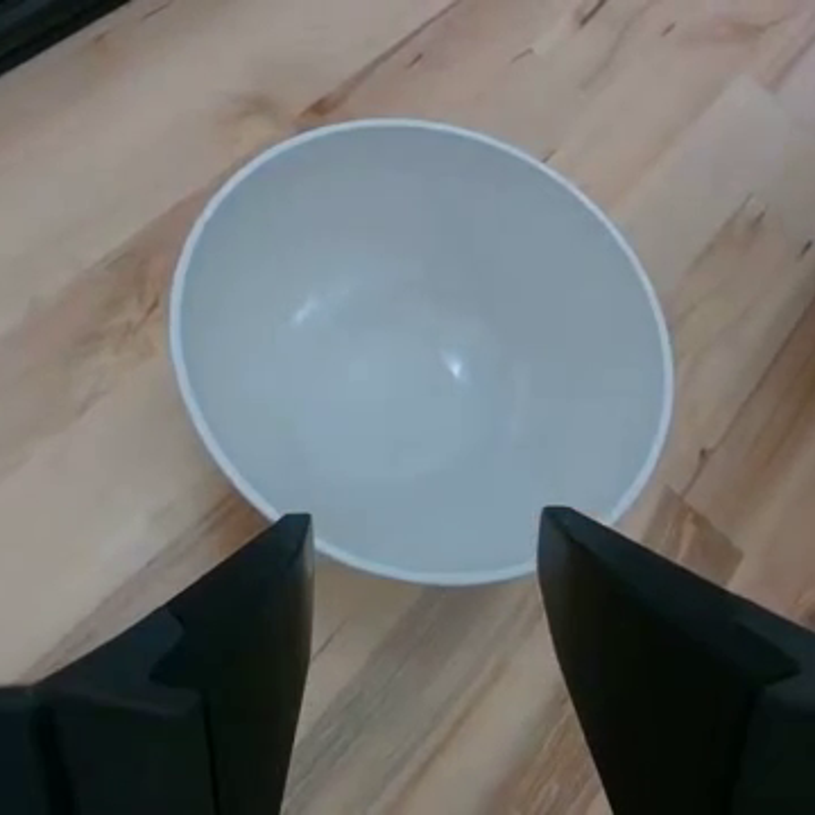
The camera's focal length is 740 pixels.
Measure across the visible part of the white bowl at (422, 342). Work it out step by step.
Real span ≈ 15.0 cm
Edges: (204, 211), (638, 490)
Span in the image = √((638 − 204)² + (490 − 211)²) = 516 px
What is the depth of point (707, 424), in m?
0.31
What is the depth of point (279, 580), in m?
0.08
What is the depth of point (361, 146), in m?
0.24
